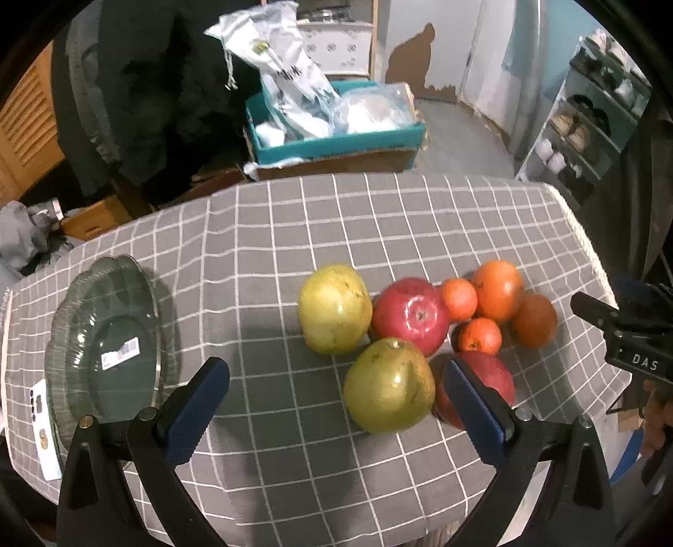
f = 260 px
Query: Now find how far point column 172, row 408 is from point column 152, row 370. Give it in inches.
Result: about 8.0 inches
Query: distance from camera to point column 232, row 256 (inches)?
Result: about 10.0 inches
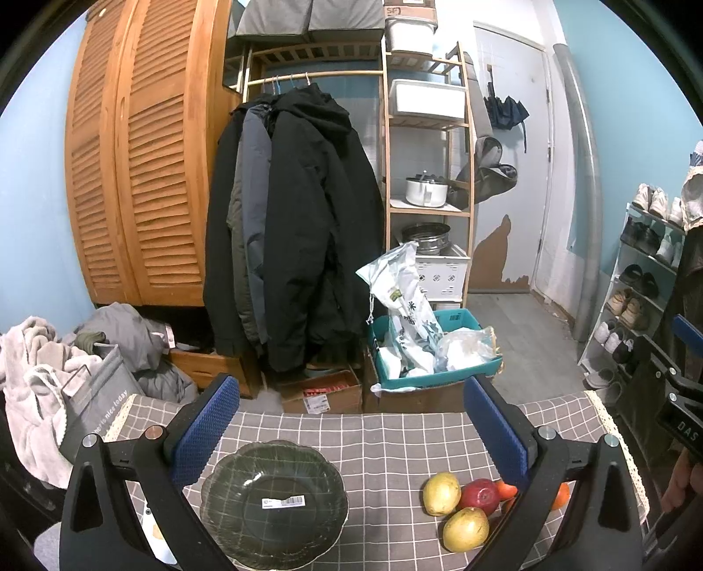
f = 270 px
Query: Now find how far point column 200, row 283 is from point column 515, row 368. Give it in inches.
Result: about 54.6 inches
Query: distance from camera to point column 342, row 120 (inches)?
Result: about 26.1 inches
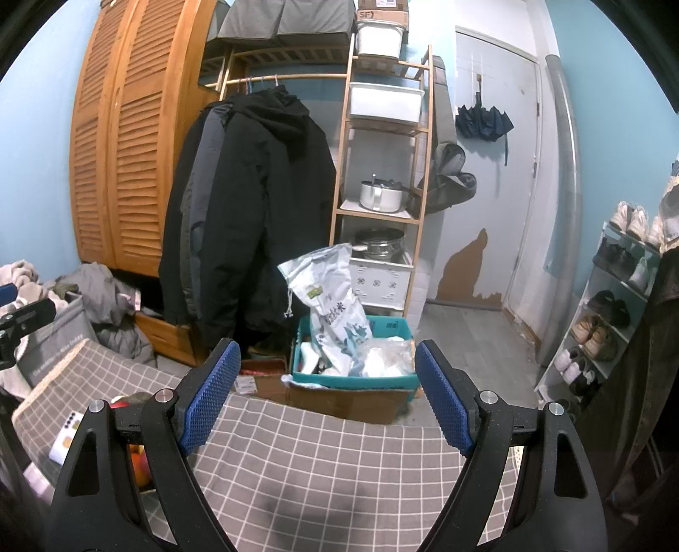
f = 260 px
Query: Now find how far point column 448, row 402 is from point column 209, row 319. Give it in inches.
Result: about 28.6 inches
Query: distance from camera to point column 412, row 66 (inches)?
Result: about 26.7 inches
